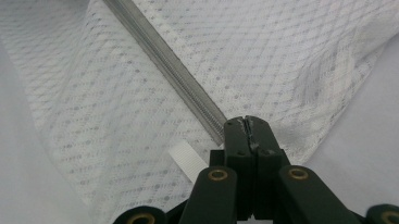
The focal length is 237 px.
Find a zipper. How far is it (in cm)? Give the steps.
Pixel: (164, 60)
Edges: (162, 72), (178, 59)
Size in the image = sqrt((178 - 162)**2 + (72 - 59)**2) = 21 px
Real size ~ 1.2 cm
Depth = focal length * real size / size in the image = 237 * 1.2 / 21 = 13.5 cm
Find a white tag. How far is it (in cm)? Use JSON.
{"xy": [187, 162], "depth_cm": 9.5}
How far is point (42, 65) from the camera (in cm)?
15.8
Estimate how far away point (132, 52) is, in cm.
14.0
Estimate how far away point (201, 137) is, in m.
0.111
